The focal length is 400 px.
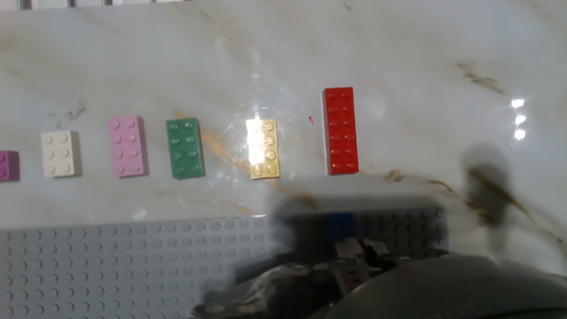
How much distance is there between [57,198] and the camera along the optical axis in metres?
0.221

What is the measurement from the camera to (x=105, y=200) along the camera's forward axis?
0.731ft

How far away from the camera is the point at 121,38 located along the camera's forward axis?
0.745ft

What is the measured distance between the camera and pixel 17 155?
219 millimetres

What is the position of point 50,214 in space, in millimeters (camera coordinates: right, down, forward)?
(-131, 29, 221)

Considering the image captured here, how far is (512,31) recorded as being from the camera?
242 mm

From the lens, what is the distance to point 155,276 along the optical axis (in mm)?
221

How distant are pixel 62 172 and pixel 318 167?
13.8 centimetres

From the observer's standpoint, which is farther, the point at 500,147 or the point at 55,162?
the point at 500,147

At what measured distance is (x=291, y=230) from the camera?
0.747ft

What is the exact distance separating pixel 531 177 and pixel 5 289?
0.303 meters

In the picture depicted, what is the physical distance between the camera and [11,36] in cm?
22.3

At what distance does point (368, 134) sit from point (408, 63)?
0.049 m

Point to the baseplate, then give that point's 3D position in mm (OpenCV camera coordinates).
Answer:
(133, 265), at (-86, 57, 221)

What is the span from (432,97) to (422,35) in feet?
0.122

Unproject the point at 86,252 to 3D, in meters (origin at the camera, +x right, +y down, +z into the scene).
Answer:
(-0.111, 0.050, 0.220)

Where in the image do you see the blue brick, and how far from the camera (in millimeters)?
[337, 221], 225 millimeters

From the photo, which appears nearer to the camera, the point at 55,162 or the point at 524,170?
the point at 55,162
